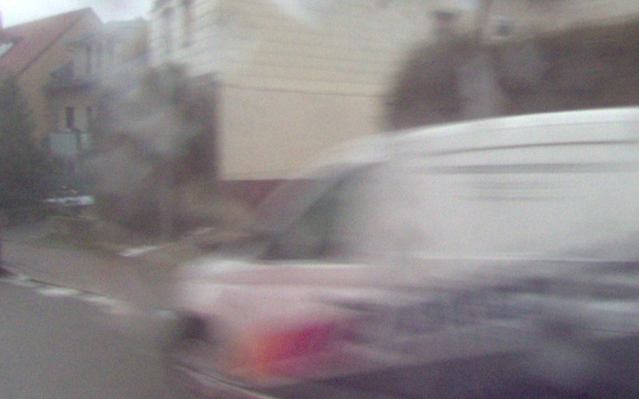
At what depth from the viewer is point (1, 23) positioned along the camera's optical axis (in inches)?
1961

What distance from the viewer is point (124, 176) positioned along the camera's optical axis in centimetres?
1539

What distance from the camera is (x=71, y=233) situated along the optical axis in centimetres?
1922

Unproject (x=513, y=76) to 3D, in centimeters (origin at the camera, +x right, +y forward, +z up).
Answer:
(209, 719, 129)

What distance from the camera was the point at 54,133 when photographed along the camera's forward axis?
41.5 meters

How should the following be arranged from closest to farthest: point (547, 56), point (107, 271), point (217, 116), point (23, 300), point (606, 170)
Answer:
point (606, 170) → point (547, 56) → point (23, 300) → point (107, 271) → point (217, 116)

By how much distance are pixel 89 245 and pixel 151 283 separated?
7.35m

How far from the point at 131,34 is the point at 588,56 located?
29424mm

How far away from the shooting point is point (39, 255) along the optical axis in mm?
17007

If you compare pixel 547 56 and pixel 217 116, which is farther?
pixel 217 116

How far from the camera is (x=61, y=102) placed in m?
41.1

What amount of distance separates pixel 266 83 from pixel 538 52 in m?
9.91

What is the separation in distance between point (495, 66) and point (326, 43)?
9.57m

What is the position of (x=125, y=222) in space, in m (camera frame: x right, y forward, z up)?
(-4.02, 15.80, -0.45)

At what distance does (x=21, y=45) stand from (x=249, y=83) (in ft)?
116

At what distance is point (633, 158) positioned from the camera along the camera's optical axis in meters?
2.51

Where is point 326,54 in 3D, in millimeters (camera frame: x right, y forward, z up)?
(230, 16692, 3388)

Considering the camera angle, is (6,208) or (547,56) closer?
(547,56)

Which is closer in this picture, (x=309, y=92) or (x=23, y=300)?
(x=23, y=300)

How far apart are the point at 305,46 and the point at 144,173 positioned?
4650mm

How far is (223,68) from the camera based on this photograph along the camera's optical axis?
15.7 metres

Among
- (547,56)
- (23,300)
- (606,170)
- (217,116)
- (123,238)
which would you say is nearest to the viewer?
(606,170)

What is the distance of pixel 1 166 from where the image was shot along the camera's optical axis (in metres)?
24.8
